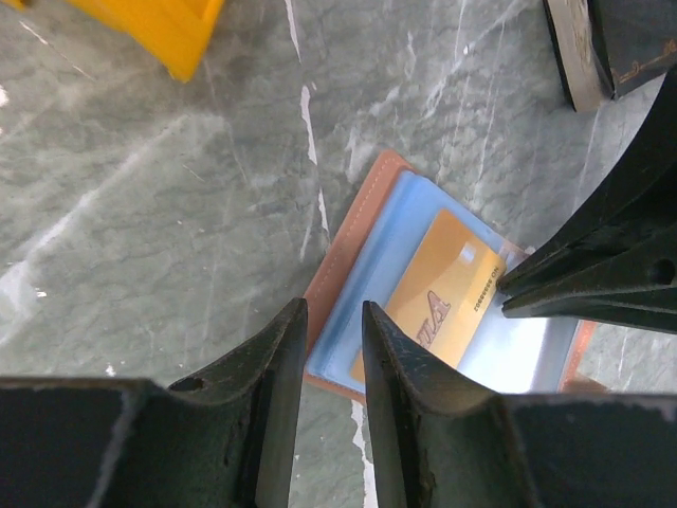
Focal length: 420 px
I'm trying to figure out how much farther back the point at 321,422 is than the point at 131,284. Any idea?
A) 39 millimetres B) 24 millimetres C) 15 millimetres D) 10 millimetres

A)

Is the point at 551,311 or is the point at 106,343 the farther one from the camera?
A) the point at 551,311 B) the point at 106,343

A)

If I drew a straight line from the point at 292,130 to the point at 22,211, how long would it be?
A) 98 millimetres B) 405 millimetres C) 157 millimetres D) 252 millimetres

A)

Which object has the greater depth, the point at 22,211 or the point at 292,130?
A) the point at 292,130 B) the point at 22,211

A)

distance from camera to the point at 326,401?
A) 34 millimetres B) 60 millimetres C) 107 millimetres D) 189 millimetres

D)

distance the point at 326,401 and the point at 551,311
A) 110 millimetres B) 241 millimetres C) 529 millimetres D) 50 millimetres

A)

